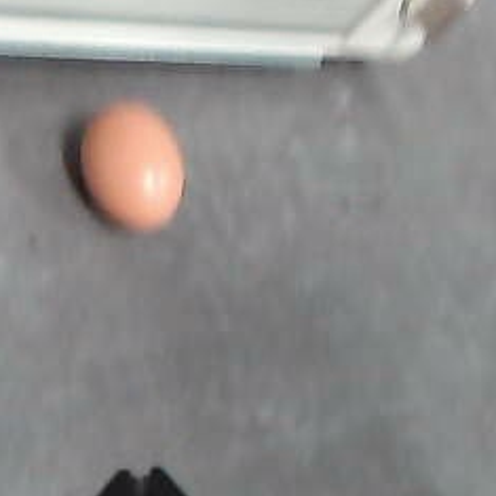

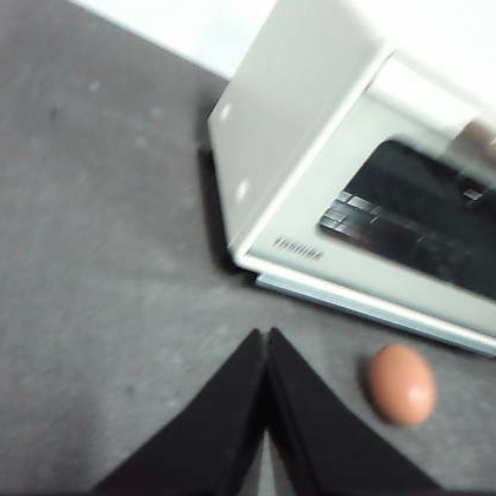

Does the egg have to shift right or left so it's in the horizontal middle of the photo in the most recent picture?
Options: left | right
left
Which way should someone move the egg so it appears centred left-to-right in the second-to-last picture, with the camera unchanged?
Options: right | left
right
